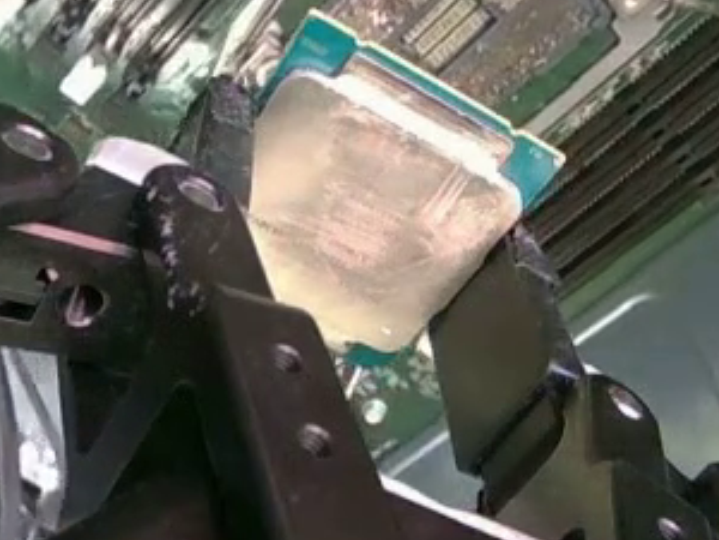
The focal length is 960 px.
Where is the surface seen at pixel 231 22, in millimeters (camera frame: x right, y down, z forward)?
(-30, -58, 221)

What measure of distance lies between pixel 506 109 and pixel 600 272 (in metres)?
0.06

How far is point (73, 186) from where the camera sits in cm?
10.4

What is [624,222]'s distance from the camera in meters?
0.26

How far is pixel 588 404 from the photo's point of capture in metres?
0.12

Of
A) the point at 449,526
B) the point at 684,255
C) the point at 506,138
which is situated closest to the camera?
the point at 449,526

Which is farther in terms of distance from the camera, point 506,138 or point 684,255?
point 684,255

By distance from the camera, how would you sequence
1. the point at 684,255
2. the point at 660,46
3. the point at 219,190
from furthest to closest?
the point at 684,255 > the point at 660,46 > the point at 219,190

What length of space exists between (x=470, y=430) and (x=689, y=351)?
0.406 feet

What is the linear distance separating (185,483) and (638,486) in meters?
0.05

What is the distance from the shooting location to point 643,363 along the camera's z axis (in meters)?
0.25

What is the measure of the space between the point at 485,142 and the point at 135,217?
2.21 inches

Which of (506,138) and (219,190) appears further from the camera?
(506,138)

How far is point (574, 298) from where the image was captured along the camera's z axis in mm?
271

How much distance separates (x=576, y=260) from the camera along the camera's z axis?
0.26 metres

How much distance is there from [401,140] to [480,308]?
1.14 inches

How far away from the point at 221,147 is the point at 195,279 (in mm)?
37

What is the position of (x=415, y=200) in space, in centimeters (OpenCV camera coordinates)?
(0.9, -1.1, 15.0)

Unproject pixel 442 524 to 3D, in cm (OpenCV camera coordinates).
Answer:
(0.8, 2.4, 8.9)

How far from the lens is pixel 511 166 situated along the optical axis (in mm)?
145

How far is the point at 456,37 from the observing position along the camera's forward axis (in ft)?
0.74

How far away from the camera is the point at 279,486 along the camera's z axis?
0.07 meters

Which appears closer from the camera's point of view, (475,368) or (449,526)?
(449,526)
